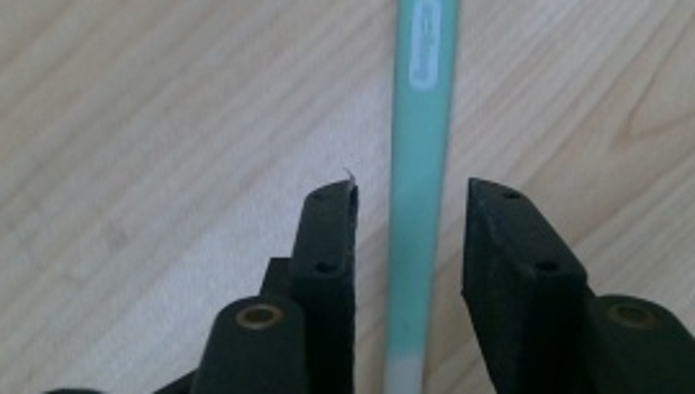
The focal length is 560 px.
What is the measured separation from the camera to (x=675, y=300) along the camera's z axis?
0.135 metres

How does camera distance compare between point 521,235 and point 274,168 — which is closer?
point 521,235

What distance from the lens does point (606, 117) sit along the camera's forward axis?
0.465 ft

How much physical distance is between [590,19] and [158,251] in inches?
5.08

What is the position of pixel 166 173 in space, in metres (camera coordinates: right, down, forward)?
(-0.049, -0.006, 0.151)

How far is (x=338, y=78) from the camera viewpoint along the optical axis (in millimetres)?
149

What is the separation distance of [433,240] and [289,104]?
0.172 feet

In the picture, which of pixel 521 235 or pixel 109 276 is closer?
pixel 521 235

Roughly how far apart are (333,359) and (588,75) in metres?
0.106

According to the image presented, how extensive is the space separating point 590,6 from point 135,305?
5.64 inches

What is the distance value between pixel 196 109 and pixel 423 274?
7.5 centimetres

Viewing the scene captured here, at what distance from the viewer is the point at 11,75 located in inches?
6.23

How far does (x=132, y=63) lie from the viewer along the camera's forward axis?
15.5cm

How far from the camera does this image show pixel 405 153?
0.142 m

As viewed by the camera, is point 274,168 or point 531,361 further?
point 274,168

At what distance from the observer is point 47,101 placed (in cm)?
15.6

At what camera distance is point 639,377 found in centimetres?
6.0

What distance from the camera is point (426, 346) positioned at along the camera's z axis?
5.47 inches

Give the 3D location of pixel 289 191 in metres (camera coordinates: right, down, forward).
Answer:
(-0.015, -0.001, 0.147)

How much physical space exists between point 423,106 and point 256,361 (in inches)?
3.67

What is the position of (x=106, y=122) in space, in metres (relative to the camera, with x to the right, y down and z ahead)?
(-0.066, -0.021, 0.154)
